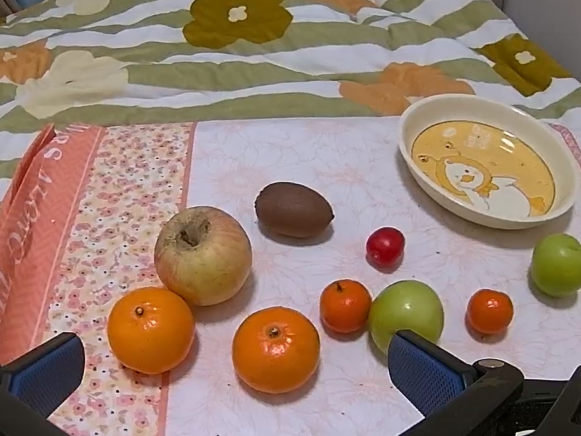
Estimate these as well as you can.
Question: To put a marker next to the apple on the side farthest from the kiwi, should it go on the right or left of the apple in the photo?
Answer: left

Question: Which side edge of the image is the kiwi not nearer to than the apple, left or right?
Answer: left

